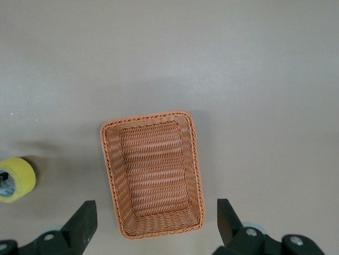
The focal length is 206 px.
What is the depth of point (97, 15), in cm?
53.9
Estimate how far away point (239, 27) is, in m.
0.55
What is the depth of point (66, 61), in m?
0.56
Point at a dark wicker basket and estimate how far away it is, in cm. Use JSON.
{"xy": [153, 171], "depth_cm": 59.3}
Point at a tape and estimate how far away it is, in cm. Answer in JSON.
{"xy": [16, 180], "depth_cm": 52.3}
